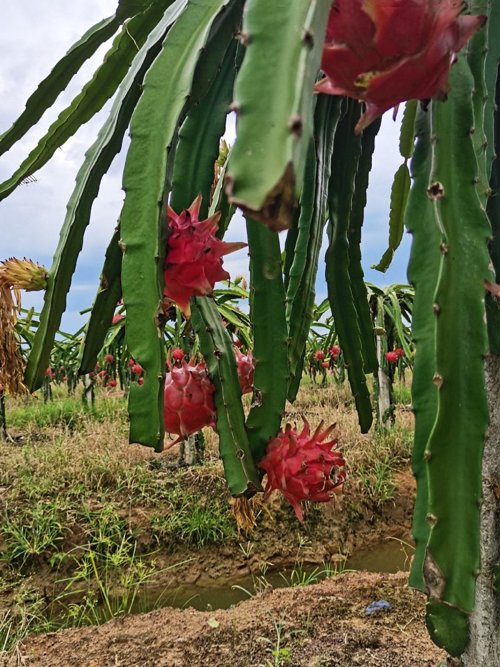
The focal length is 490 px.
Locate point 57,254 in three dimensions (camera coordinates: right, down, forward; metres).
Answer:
(-0.24, -0.10, 0.60)

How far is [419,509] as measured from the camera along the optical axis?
45 centimetres

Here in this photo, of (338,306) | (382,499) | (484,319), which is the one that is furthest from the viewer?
(382,499)

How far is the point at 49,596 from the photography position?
7.98 ft

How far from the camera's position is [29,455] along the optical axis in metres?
3.53

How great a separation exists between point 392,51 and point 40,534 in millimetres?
2918

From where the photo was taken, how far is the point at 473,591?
0.40 meters

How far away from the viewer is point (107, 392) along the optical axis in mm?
6875

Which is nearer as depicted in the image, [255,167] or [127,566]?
[255,167]

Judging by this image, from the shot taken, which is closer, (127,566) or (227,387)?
(227,387)

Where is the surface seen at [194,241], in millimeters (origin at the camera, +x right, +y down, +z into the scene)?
(-53, -88, 473)

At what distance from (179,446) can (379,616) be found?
2358mm

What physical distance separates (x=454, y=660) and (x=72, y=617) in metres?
1.90

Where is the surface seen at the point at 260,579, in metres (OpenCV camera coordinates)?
(0.06, 1.30, 2.60)

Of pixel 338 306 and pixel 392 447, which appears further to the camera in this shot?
pixel 392 447

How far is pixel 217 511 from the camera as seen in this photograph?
2.93 meters

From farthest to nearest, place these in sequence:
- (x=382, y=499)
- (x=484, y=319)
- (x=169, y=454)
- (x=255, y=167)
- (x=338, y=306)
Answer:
1. (x=169, y=454)
2. (x=382, y=499)
3. (x=338, y=306)
4. (x=484, y=319)
5. (x=255, y=167)

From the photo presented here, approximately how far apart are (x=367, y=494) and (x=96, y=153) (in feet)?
9.83

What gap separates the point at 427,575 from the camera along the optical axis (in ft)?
1.33

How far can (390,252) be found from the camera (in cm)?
138

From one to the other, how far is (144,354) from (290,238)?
49cm

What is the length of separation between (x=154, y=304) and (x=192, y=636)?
5.44 feet

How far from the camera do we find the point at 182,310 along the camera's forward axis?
0.53 m
